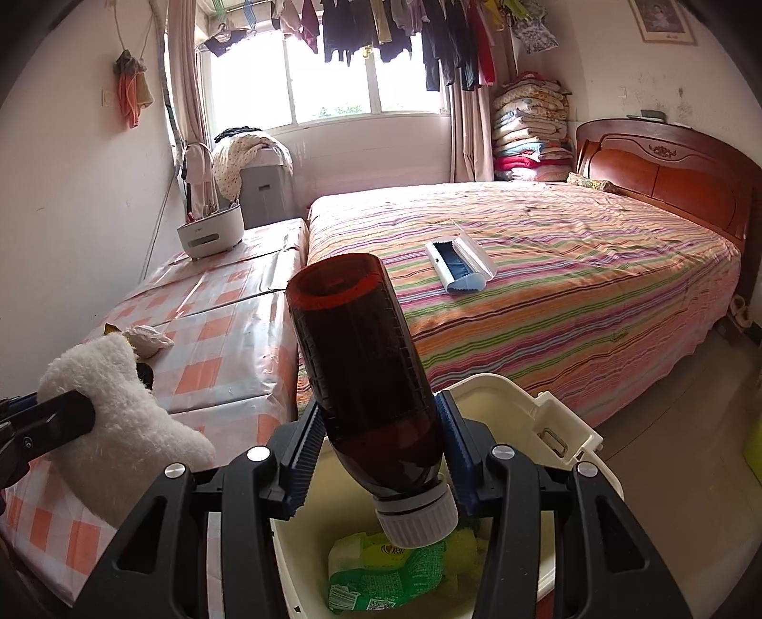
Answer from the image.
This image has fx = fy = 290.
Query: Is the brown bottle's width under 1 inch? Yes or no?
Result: no
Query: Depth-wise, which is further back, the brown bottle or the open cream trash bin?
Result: open cream trash bin
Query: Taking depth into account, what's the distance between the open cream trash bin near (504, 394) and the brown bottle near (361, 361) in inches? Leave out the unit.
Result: 7.0
